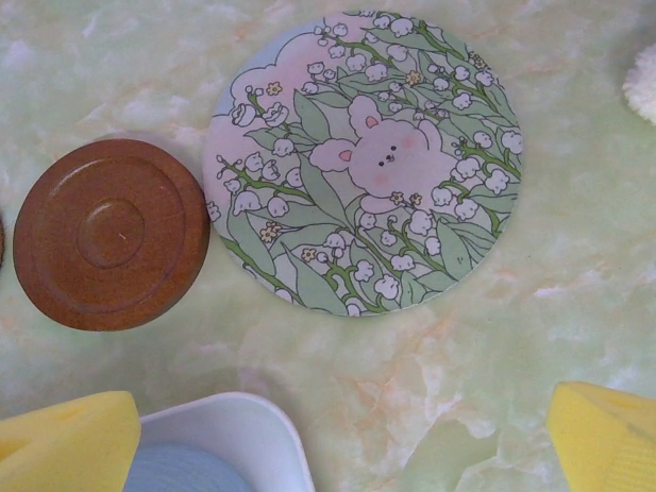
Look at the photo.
How far is pixel (385, 92) to the brown coaster at (111, 232), in mm? A rough figure will do. Write numbers in words.

One hundred seventy-four millimetres

How far is the floral bunny coaster at (364, 159) to pixel (241, 101), in mm? A rough figure will do. Write numbers in words.

Eighty-two millimetres

How far is pixel (609, 427) to pixel (590, 459), in mm? A rough figure will do. Write numbers in words.

Ten millimetres

How far is pixel (50, 284) to pixel (610, 367), in mm? A rough figure will do. Write numbers in words.

Two hundred ninety-six millimetres

Range to the brown coaster at (111, 232), in mm? A rough figure will do. Write numbers in words.

Two hundred thirty-three millimetres

How far does the camera sit from pixel (38, 222), in mm? A rough figure will do. Write numbers in words.

Two hundred thirty-four millimetres

